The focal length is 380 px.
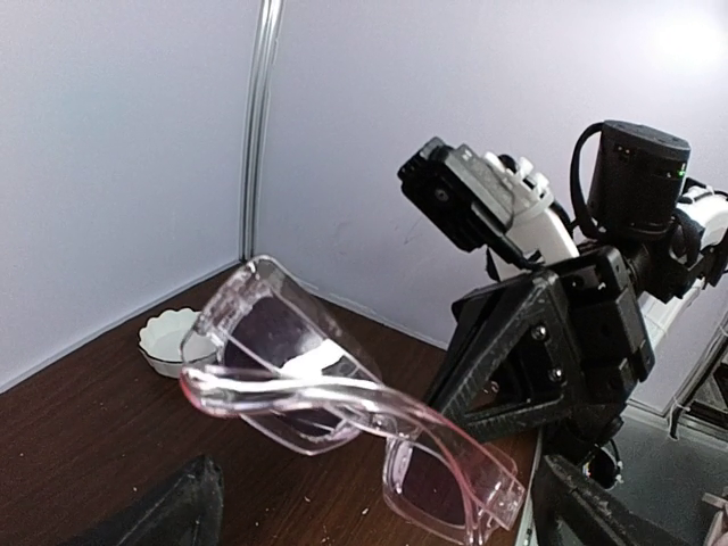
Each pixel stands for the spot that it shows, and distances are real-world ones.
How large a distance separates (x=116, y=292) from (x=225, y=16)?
1.843 ft

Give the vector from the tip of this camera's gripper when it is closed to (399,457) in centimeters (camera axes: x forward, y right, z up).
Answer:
(2.8, 0.8, -0.6)

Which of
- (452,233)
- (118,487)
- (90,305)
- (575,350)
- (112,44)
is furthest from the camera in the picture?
(90,305)

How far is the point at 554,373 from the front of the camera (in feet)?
0.495

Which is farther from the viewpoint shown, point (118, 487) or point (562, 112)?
point (562, 112)

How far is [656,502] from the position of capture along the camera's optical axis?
41.2 cm

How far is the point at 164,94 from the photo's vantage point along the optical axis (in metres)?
0.542

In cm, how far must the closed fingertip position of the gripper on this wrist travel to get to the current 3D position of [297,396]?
3.2

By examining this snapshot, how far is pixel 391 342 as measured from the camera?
69.0 cm

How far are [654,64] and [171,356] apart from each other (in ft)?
2.932

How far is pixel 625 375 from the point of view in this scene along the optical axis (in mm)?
140

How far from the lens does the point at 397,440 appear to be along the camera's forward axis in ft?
0.389

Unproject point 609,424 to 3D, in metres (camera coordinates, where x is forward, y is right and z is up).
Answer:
(0.404, 0.300, -0.179)

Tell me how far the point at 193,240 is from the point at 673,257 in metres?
0.787

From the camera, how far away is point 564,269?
16.3cm

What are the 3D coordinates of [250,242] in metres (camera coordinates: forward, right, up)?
(0.895, -0.300, 0.101)

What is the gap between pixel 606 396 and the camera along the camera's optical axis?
14.6 centimetres

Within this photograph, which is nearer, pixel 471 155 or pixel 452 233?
pixel 471 155

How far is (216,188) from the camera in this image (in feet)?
2.457

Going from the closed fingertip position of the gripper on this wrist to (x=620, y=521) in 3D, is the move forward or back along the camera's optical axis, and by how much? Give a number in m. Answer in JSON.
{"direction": "back", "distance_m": 0.038}

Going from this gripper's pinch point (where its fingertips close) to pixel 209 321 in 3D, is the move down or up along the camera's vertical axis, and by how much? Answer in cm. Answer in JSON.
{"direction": "up", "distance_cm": 4.3}

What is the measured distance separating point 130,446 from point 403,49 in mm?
748

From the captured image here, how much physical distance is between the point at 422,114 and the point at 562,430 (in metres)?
0.561

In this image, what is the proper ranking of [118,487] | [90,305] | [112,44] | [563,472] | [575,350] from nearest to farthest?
[563,472]
[575,350]
[118,487]
[112,44]
[90,305]

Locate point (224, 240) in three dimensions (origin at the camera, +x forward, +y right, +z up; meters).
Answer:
(0.823, -0.340, 0.099)

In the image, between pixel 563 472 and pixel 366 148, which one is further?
pixel 366 148

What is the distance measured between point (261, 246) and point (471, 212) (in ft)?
2.628
